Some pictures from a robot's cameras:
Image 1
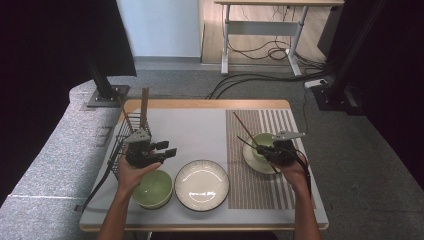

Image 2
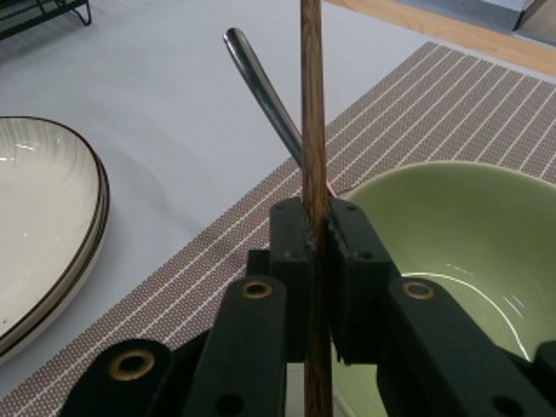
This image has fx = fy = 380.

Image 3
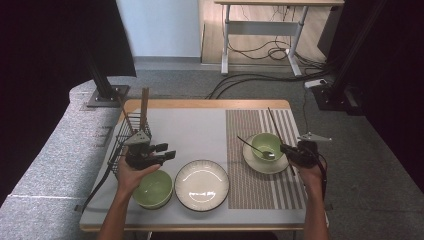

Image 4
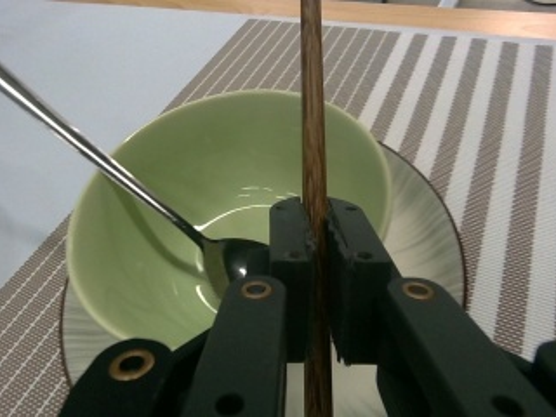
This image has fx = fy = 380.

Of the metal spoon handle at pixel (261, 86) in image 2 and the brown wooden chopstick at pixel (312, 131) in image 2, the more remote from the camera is the metal spoon handle.
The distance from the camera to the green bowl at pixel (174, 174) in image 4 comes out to 18.7 cm.
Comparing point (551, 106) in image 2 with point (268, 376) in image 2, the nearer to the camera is point (268, 376) in image 2.
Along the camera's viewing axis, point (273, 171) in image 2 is 26.5 cm out.
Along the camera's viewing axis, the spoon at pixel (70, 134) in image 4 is 15.7 cm out.
